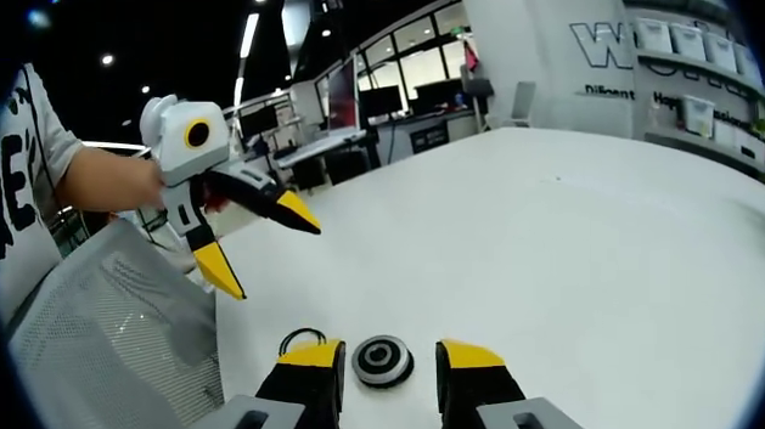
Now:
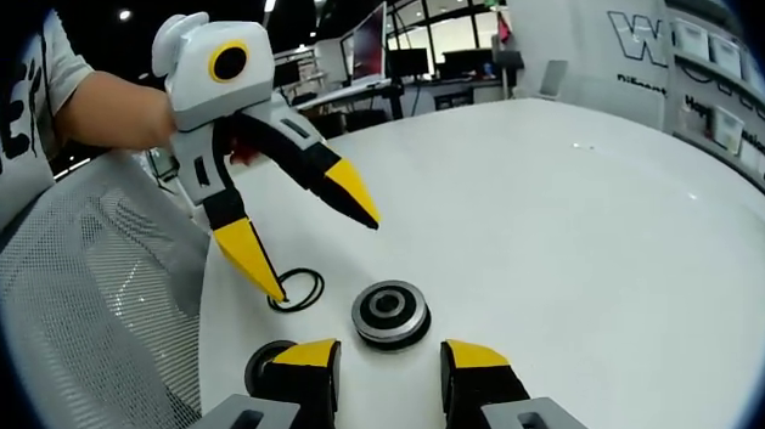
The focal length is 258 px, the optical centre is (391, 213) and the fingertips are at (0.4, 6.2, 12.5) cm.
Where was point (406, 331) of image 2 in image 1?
[395, 373]
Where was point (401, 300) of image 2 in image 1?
[389, 351]
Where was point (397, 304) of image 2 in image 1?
[386, 354]
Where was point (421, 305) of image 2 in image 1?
[405, 352]
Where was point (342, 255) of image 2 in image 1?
[336, 308]
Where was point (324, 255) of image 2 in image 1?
[320, 311]
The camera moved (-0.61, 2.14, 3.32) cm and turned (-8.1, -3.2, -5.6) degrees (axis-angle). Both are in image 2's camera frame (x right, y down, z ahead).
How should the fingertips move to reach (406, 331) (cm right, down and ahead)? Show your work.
Same point in image 1: (395, 373)
Lens distortion: too large to triangulate
Depth by eye ~ 11.9 cm
Right of the camera ~ 0.8 cm
Down from the camera ~ 5.9 cm
From the fingertips = (right, down, depth) - fingertips = (0.8, 5.9, 11.9) - (0.4, 6.2, 12.5) = (0.4, -0.3, -0.6) cm
Is that point where the fingertips would close? yes
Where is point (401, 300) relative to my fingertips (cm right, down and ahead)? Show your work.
Same point in image 1: (389, 351)
Lens distortion: small
Corrected for the turn = (389, 351) rotated by (8.1, 3.2, 5.6) degrees = (392, 307)
Shift in x = 392 - 401 = -9 px, too small to triangulate
Depth by eye ~ 13.3 cm
Right of the camera ~ 0.6 cm
Down from the camera ~ 4.7 cm
From the fingertips = (right, down, depth) - fingertips = (0.6, 4.7, 13.3) - (0.4, 6.2, 12.5) = (0.2, -1.5, 0.8) cm
Is that point where the fingertips would close? maybe
